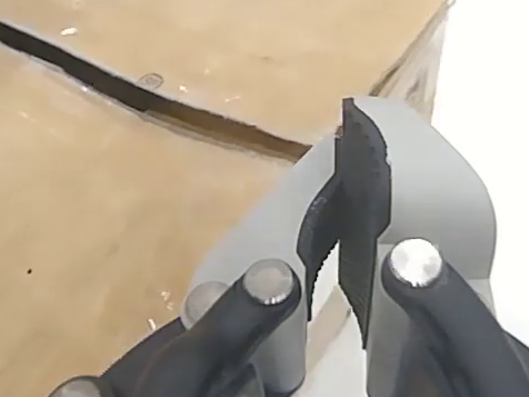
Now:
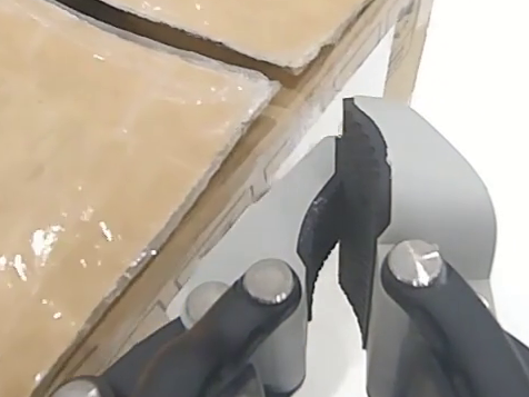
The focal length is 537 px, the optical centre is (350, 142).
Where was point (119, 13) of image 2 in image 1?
[168, 103]
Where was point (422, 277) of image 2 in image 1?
moved
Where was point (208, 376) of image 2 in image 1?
on the gripper
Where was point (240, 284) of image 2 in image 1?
on the gripper
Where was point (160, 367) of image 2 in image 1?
on the gripper
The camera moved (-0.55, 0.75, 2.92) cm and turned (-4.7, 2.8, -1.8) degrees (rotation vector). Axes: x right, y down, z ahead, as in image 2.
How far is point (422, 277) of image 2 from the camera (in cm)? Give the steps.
Same point in image 1: it moved, so can't triangulate
Depth ≈ 8.3 cm
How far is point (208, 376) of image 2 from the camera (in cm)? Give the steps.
Same point in image 1: it moves with the camera, so can't triangulate
Depth ≈ 7.2 cm
